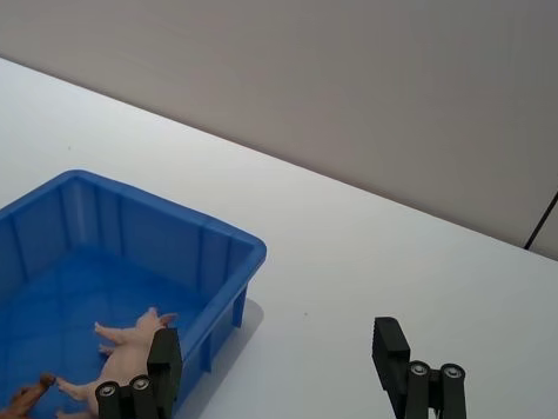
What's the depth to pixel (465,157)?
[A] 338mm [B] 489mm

B

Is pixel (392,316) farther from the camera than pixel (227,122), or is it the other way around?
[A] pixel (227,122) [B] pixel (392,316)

A

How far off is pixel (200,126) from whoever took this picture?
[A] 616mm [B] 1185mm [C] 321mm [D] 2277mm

A

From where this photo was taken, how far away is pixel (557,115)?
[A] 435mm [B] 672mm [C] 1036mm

A

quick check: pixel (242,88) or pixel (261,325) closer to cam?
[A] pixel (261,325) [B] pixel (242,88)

A

